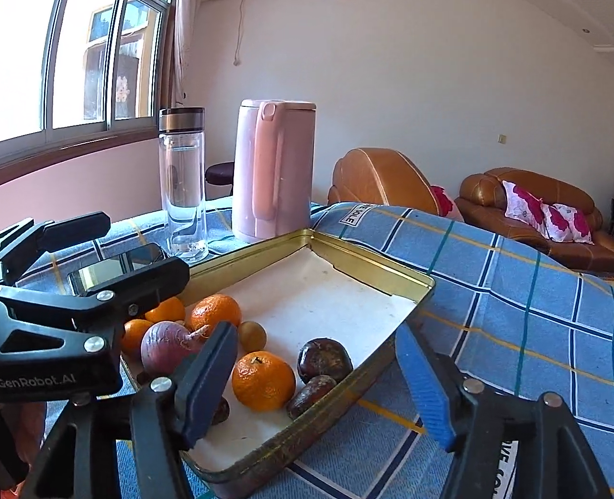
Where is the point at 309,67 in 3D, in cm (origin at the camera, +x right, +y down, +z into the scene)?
(1.0, -151.8, 212.2)

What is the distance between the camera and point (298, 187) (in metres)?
0.458

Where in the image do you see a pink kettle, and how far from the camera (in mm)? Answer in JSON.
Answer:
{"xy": [274, 169], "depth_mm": 374}

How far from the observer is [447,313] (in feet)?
1.068

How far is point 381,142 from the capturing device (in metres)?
2.381

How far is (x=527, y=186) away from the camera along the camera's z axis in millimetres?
2140

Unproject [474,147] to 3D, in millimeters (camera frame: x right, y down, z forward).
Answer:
(1571, -959, 2317)

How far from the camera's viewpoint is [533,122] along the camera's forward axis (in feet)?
6.975

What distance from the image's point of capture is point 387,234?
0.448 meters

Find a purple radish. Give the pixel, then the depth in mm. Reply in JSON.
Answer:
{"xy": [169, 346], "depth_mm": 183}

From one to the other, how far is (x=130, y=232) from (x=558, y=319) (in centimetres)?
64.6

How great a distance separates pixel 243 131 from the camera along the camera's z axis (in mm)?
418

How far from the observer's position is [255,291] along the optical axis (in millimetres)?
334

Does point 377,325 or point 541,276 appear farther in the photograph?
point 541,276

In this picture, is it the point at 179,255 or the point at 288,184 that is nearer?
the point at 179,255

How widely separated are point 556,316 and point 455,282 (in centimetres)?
16.1

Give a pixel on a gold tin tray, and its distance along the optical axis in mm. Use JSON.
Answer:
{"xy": [374, 262], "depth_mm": 348}

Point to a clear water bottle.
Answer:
(183,183)

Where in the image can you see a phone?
[121,267]

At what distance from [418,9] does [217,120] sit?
2085 mm

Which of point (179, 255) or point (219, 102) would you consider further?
point (219, 102)

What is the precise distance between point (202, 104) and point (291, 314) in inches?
99.74
